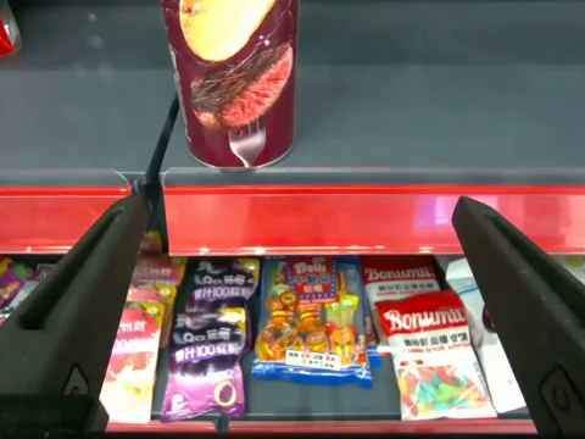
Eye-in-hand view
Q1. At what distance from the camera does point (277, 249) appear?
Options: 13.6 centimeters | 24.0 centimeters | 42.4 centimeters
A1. 24.0 centimeters

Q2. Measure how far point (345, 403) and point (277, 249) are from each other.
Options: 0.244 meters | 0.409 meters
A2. 0.409 meters

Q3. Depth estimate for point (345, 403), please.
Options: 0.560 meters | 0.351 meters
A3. 0.560 meters

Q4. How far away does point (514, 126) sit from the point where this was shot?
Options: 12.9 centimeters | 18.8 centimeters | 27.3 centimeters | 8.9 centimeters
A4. 27.3 centimeters

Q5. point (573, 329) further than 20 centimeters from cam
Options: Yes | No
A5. No

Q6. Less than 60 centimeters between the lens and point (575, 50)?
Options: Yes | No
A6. Yes

